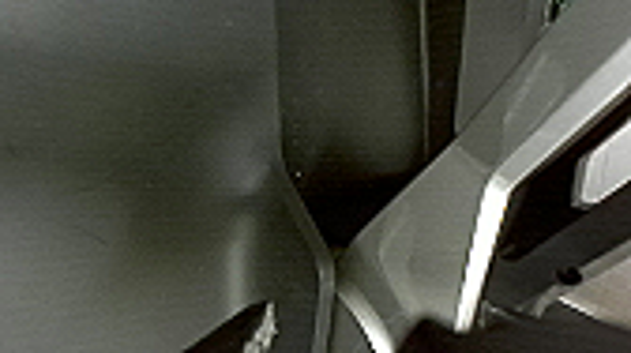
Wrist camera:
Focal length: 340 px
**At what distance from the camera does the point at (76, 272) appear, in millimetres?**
approx. 146 mm

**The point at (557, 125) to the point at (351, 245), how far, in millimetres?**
approx. 111 mm

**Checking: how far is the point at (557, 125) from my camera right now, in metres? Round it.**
approx. 0.12 m

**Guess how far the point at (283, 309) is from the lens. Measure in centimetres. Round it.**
approx. 19 cm

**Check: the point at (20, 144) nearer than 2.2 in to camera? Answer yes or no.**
no

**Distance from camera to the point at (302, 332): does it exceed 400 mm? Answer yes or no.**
no

